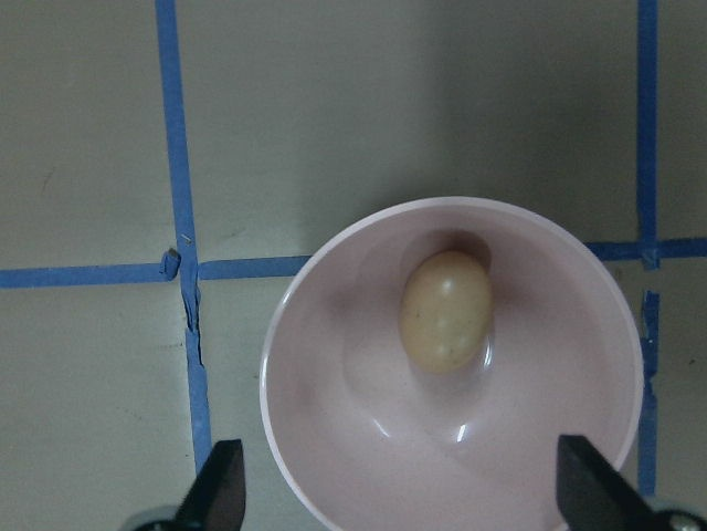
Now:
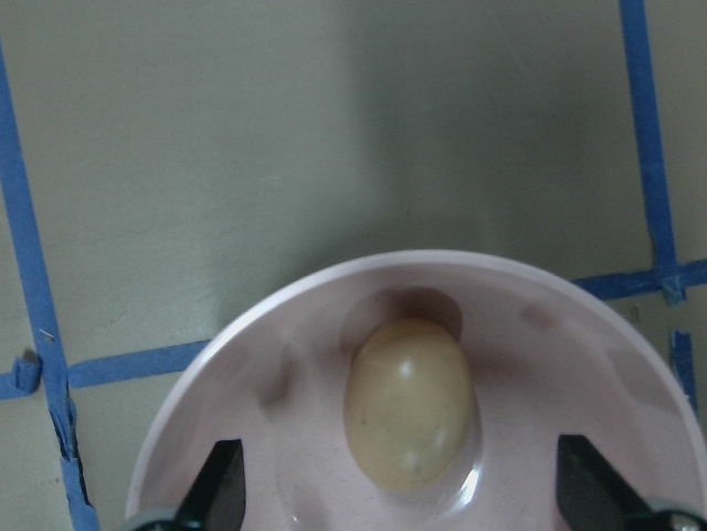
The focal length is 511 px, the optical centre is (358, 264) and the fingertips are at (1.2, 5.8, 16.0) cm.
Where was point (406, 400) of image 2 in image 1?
[447, 303]
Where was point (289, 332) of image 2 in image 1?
[366, 253]
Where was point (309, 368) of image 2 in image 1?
[375, 284]
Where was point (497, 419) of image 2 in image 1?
[505, 336]
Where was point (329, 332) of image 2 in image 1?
[393, 257]
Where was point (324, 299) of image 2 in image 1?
[393, 231]
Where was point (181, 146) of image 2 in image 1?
[296, 112]
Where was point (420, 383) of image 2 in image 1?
[458, 293]
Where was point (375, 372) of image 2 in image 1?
[426, 284]
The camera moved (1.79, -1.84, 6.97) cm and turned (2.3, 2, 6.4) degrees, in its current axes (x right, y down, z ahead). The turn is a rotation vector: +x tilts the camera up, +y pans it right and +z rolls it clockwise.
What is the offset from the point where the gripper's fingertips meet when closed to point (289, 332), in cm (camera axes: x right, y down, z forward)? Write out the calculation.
Same point in image 1: (366, 253)
Lens distortion: small
Without the rotation = (366, 253) rotated by (-2.3, -2, -6.4) degrees = (348, 274)
Parallax in x = 348 - 289 = 59 px
Pixels from centre = 348 - 358 = -10 px
Depth = (focal length * move right - pixels from centre * move ahead) / parallax = (511 * 1.79 - (-10) * 6.97) / 59 = (914.69 - (-69.7)) / 59 = 984.39 / 59 = 16.7 cm
Right of the camera = (x - centre x) * depth / focal length = (289 - 358) * 16.7 / 511 = -2.3 cm
Down from the camera = (y - centre y) * depth / focal length = (332 - 264) * 16.7 / 511 = 2.2 cm
Offset = (right, down, depth) - fingertips = (-2.3, 2.2, 16.7) - (1.2, 5.8, 16.0) = (-3.5, -3.6, 0.7) cm
Is that point where the fingertips would close? no
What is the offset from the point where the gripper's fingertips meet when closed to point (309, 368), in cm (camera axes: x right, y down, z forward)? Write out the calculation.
Same point in image 1: (375, 284)
Lens distortion: small
Without the rotation = (375, 284) rotated by (-2.3, -2, -6.4) degrees = (360, 303)
Parallax in y = 303 - 368 = -65 px
Pixels from centre = 303 - 264 = 39 px
Depth = (focal length * move down - pixels from centre * move ahead) / parallax = (511 * (-1.84) - 39 * 6.97) / (-65) = (-940.24 - 271.83) / (-65) = -1212.07 / (-65) = 18.6 cm
Right of the camera = (x - centre x) * depth / focal length = (309 - 358) * 18.6 / 511 = -1.8 cm
Down from the camera = (y - centre y) * depth / focal length = (368 - 264) * 18.6 / 511 = 3.8 cm
Offset = (right, down, depth) - fingertips = (-1.8, 3.8, 18.6) - (1.2, 5.8, 16.0) = (-3.0, -2.0, 2.6) cm
Is that point where the fingertips would close? no
